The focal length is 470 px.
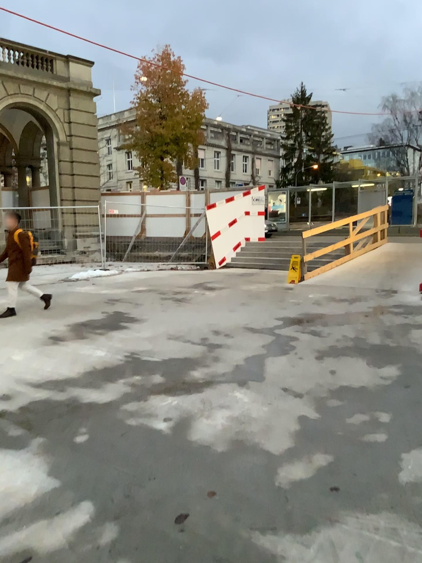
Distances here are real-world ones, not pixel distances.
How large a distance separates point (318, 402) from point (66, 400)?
204 cm

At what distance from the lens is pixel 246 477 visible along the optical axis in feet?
8.56

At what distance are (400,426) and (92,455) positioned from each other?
6.66 ft

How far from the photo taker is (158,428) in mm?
3254

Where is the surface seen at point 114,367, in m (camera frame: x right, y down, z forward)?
(-0.96, 0.92, 4.66)

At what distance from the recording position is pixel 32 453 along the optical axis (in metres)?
2.99

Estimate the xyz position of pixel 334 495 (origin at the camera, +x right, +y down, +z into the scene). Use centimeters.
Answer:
(64, 113, 241)

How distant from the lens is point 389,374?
4.11 m

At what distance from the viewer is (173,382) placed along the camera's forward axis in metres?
4.18

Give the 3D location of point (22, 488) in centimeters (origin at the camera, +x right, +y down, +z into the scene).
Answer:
(-105, 119, 260)

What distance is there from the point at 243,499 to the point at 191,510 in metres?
0.28

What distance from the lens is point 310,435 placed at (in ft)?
10.1

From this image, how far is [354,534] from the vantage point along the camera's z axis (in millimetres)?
2113

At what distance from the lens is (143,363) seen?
15.7 ft

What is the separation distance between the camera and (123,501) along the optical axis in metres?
2.44
